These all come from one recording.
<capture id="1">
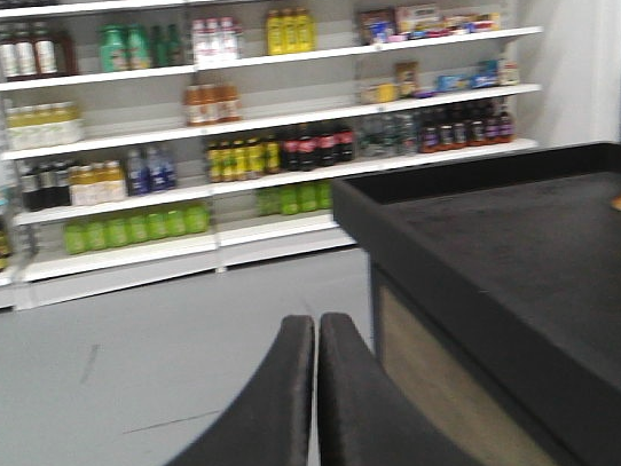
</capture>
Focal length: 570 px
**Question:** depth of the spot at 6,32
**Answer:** About 8.0 ft.

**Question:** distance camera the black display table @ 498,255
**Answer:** About 3.0 ft.

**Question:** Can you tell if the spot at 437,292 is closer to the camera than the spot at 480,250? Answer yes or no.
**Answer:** Yes.

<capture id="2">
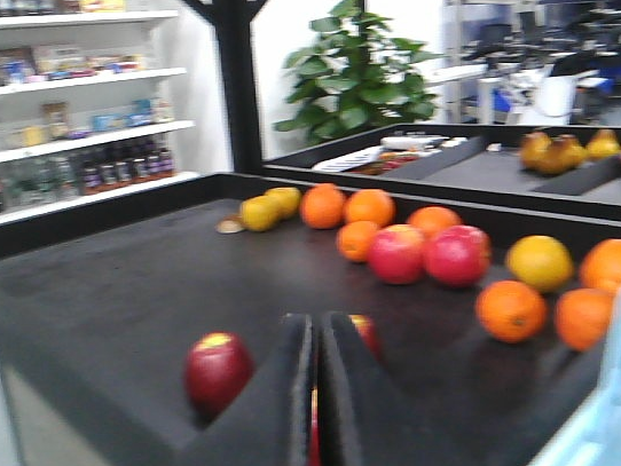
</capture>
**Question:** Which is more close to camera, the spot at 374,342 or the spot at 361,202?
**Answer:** The spot at 374,342.

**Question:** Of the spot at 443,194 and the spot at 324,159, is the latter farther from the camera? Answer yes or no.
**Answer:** Yes.

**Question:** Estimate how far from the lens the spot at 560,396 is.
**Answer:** About 1.5 ft.

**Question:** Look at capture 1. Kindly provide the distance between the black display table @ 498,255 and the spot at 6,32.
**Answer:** About 7.9 ft.

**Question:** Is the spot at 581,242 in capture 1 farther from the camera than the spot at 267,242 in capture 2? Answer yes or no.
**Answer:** No.

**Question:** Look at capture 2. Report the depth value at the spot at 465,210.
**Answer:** About 3.3 ft.

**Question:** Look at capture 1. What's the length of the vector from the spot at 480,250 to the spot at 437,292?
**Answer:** About 0.7 ft.

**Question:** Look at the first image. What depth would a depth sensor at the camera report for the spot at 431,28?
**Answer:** About 9.8 ft.

